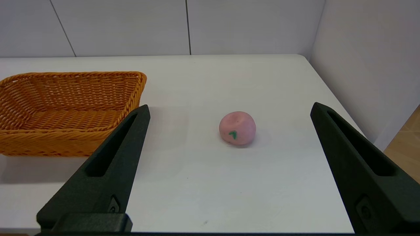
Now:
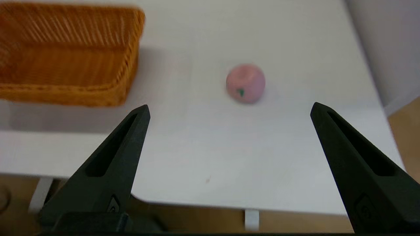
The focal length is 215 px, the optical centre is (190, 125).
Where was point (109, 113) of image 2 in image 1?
hidden
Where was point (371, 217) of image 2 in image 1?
on the gripper
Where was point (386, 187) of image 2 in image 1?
on the gripper
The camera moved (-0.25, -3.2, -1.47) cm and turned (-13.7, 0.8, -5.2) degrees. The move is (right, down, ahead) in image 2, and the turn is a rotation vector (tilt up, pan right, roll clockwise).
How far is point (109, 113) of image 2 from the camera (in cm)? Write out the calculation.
Match in image 1: hidden, so can't triangulate
Estimated depth ~ 38.3 cm
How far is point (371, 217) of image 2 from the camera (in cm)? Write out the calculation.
Match in image 1: it moves with the camera, so can't triangulate
Estimated depth ~ 7.3 cm
